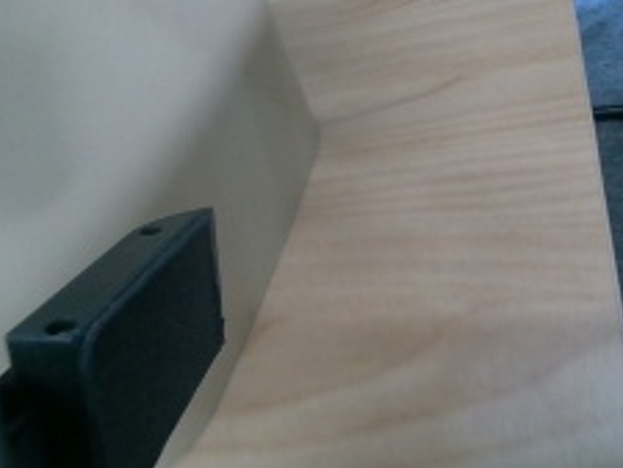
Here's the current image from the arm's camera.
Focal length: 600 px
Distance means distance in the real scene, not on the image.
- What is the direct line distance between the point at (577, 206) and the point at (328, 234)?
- 7.4 cm
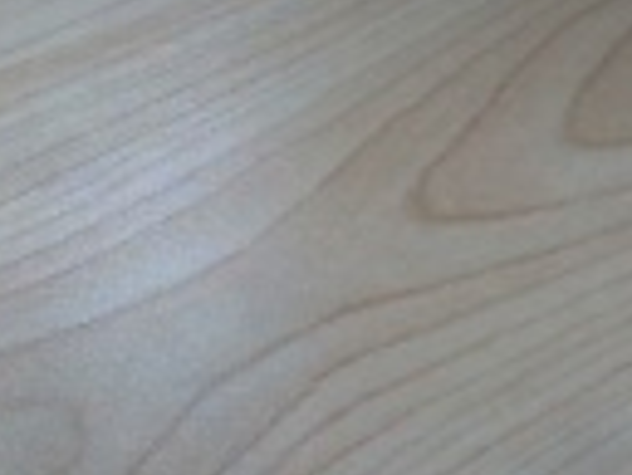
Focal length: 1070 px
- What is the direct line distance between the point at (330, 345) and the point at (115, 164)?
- 3.5 cm
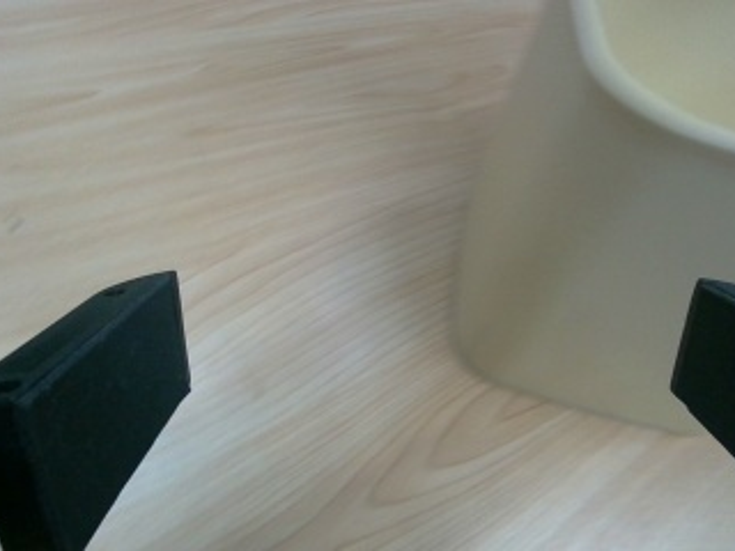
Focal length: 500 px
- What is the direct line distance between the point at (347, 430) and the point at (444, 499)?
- 4.6 cm
